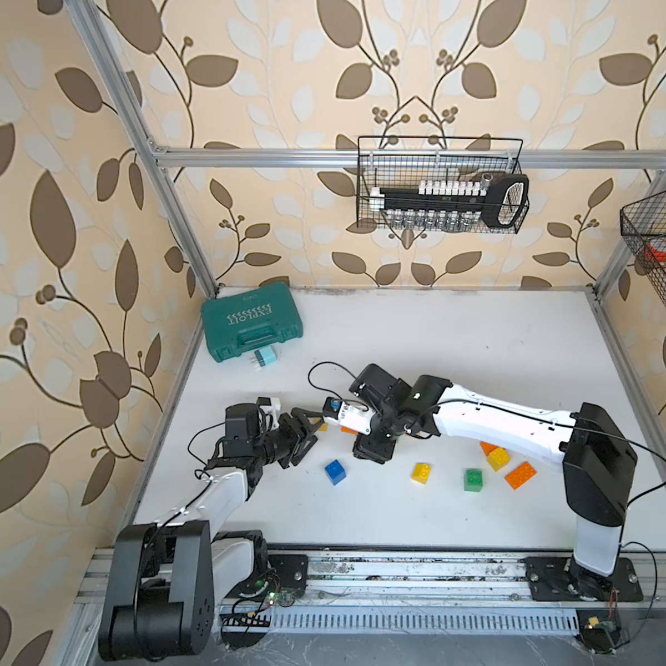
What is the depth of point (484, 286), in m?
1.250
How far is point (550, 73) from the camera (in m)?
0.814
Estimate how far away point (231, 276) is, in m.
1.236
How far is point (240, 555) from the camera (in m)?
0.617
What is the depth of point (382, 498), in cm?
85.7
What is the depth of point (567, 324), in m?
1.154
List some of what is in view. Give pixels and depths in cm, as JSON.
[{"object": "black white socket set rail", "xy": [503, 201], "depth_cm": 84.9}, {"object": "green lego brick square", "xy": [473, 479], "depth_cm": 83.9}, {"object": "small teal white box", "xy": [266, 357], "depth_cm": 105.0}, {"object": "aluminium frame back crossbar", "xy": [341, 159], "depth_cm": 91.9}, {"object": "yellow lego brick", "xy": [420, 473], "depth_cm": 85.9}, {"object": "orange lego brick", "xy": [523, 473], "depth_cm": 87.3}]
